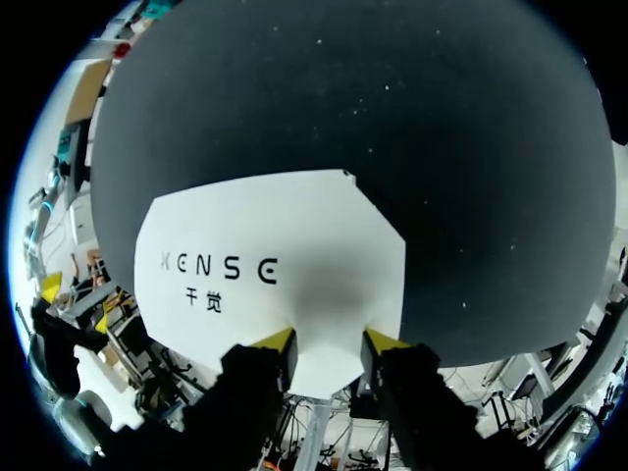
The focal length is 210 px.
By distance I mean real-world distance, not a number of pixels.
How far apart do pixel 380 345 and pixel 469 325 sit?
0.489 ft

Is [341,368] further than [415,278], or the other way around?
[415,278]

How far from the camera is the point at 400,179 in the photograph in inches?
5.58

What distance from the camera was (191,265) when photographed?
12.4 cm

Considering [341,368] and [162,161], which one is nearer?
[341,368]

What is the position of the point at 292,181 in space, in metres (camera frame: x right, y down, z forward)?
(-0.023, -0.045, 0.124)

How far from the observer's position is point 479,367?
107.8cm

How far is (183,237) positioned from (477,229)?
0.235 meters

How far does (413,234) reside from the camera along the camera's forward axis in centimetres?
15.3

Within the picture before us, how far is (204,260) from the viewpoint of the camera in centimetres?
12.3

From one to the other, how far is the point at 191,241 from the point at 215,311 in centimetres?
5.3

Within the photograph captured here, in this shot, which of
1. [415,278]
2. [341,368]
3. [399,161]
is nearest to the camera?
[341,368]

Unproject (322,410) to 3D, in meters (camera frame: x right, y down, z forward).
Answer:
(-0.031, 0.798, 0.807)

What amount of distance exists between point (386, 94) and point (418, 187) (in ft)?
0.261

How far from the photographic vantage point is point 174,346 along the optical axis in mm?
139

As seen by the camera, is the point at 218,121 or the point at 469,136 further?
the point at 218,121

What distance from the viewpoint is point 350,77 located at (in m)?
0.120

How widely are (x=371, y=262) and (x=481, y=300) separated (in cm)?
13.7

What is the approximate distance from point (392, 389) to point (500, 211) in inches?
6.53

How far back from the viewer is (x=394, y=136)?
0.433 ft

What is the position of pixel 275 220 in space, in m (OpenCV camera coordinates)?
(-0.033, -0.020, 0.125)

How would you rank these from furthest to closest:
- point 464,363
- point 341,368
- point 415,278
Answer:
point 464,363 → point 415,278 → point 341,368

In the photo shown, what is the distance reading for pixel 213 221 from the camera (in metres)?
0.127
